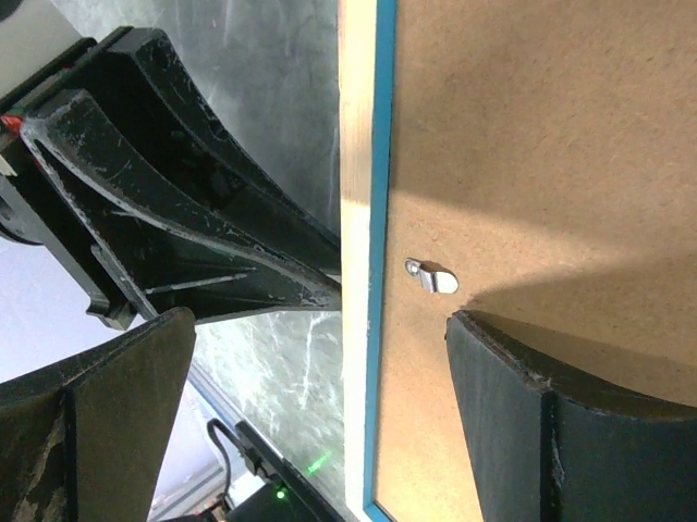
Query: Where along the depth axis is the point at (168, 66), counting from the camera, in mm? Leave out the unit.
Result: 168
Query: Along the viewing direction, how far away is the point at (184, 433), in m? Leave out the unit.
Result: 0.708
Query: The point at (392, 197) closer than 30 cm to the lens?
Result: yes
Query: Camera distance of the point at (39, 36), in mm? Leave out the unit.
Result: 147
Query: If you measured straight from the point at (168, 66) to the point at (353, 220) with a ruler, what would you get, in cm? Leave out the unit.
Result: 8.7
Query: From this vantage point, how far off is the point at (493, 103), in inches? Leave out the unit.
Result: 4.4
